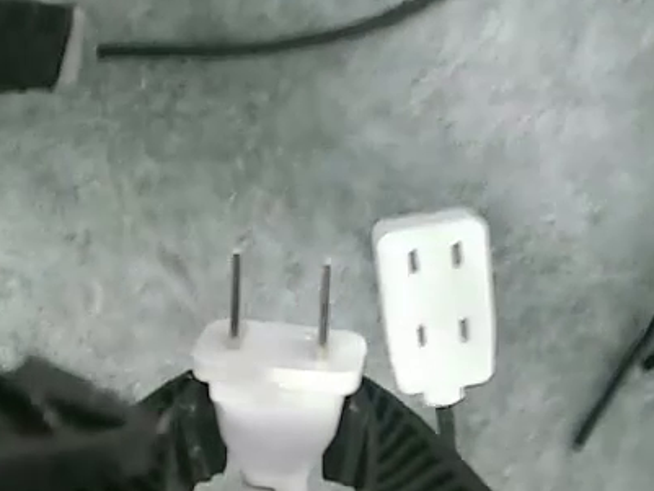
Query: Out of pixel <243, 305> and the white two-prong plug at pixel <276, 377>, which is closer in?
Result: The white two-prong plug at pixel <276, 377>
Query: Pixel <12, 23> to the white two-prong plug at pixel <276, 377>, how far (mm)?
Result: 61 millimetres
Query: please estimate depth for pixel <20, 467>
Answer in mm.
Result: 64 millimetres
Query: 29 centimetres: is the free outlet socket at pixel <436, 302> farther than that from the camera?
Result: No
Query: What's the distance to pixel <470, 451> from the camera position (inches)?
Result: 9.6 inches
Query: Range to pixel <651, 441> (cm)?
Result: 25.0 centimetres
